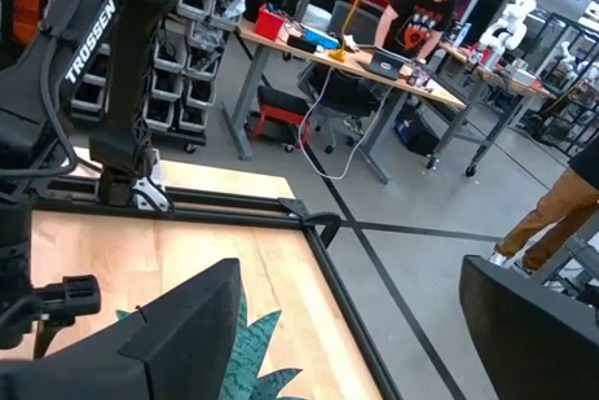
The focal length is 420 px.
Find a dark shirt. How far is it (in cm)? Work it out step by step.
Pixel: (417, 21)
Endpoints: (391, 4), (431, 30)
Size in pixels = √((431 - 391)² + (30 - 4)²) = 48 px
Physical size ≈ 30.4 cm
Depth = focal length · physical size / size in pixels = 420 · 30.4 / 48 = 266.0 cm
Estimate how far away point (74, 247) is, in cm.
61.8
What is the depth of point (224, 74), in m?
3.664
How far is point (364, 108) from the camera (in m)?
3.319
